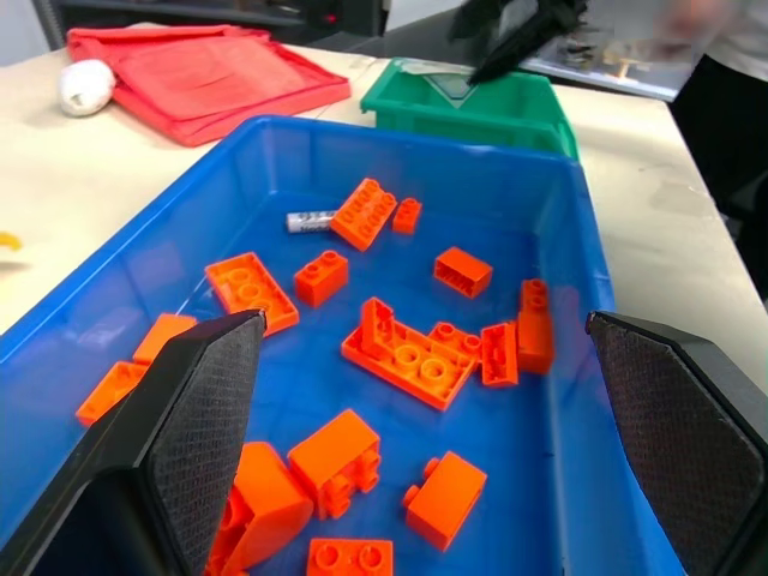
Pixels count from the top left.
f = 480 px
Tap the white battery seen at (300, 222) on its left side, camera view. Does the white battery seen at (300, 222) end up farther or closer, relative to the orange brick seen at (438, 507)? closer
Which of the white battery seen at (300, 222) or the orange brick seen at (438, 507) could a straight wire from the camera reach only using the longer length? the white battery
Would shoving the blue bin seen at (561, 509) leftward bring it closer to the middle of the picture? yes
To correct an aim that landed on the white battery seen at (300, 222) when the orange brick seen at (438, 507) was the target, which way in the image should it move, right or left? right
